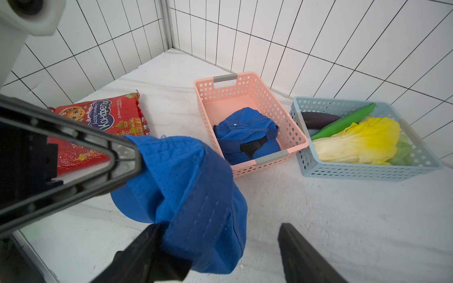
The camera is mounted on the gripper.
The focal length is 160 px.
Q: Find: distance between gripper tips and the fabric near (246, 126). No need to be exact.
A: From the fingertips, the distance to the fabric near (246, 126) comes to 35 centimetres.
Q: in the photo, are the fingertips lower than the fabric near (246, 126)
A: Yes.
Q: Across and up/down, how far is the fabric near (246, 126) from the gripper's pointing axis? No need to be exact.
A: Aligning the claw with the fabric near (246, 126) in the gripper's frame takes 7 centimetres right and 7 centimetres down.
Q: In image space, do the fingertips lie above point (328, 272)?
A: Yes.
